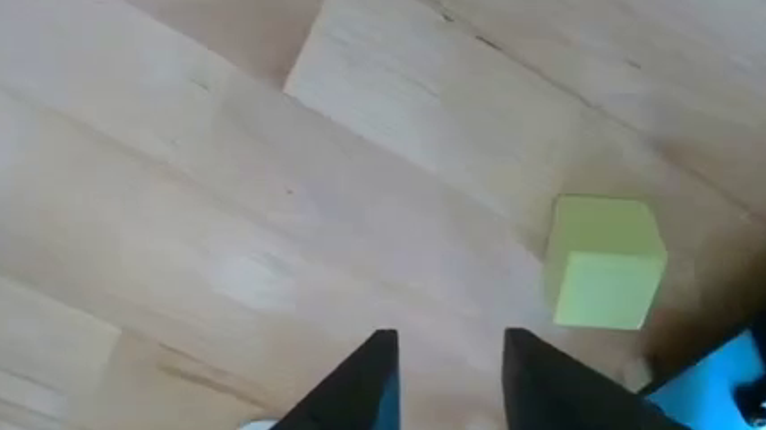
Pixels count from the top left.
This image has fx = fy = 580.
### Verify: TCP axis passes within 30 millimetres of the light green block at (607, 260). (yes/no)
no

### How far does the hand have to reach forward to get level with the light green block at (607, 260)? Use a full sentence.
The forward offset of the light green block at (607, 260) from the gripper's fingertips along the tool axis is 51 millimetres.

